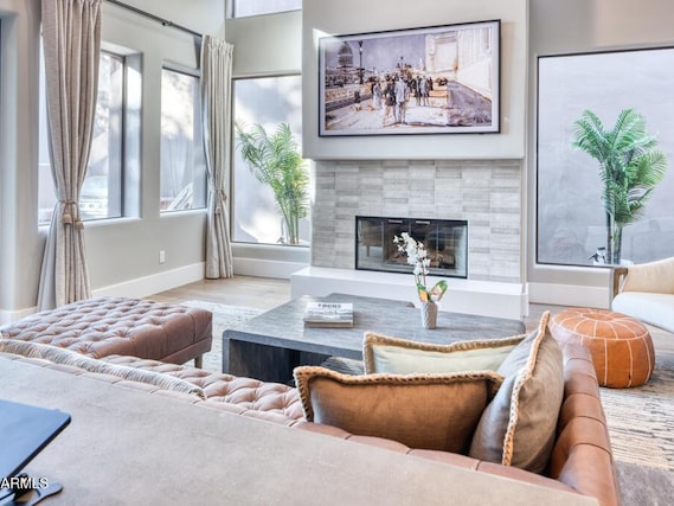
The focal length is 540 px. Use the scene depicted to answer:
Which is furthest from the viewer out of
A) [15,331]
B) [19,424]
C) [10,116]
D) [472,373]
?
[10,116]

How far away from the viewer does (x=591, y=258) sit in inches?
214

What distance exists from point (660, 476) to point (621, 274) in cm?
205

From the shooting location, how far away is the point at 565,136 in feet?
18.0

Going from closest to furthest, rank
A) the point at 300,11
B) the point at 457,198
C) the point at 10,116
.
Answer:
the point at 10,116 < the point at 457,198 < the point at 300,11

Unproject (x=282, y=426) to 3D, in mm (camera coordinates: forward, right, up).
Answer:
(1092, -109, -347)

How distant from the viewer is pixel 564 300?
17.8ft

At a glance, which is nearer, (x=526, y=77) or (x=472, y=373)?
(x=472, y=373)

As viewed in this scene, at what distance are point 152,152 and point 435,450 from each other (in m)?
5.20

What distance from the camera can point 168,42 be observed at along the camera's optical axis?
19.0ft

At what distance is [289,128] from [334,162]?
1.19 m

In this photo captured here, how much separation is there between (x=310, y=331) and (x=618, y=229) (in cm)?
384

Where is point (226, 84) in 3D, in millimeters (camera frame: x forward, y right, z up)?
(6554, -1327, 2027)

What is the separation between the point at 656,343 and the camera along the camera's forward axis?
4170mm

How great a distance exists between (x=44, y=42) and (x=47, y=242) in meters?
1.58

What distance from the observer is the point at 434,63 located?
16.4 ft

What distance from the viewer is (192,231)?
6408mm

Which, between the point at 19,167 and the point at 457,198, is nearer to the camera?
the point at 19,167

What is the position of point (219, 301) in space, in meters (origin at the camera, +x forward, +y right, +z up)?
(5.41, -1.17, -0.48)

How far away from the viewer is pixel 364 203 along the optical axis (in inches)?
220

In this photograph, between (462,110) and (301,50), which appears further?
(301,50)

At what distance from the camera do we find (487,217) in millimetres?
5078

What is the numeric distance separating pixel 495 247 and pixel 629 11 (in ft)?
8.17
